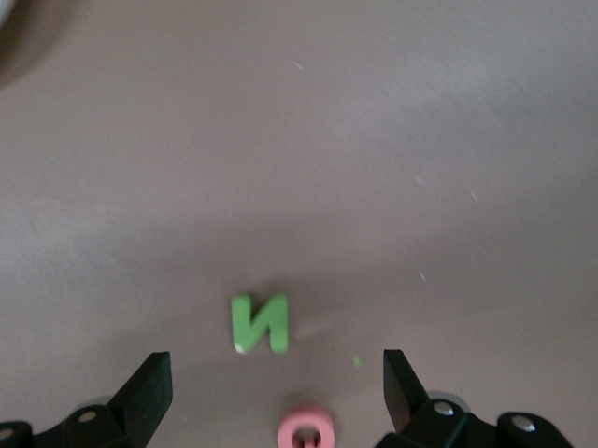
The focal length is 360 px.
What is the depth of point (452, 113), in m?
0.192
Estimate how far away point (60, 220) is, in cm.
20.3
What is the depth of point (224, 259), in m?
0.204
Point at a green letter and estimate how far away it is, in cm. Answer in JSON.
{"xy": [261, 322], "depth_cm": 20.1}
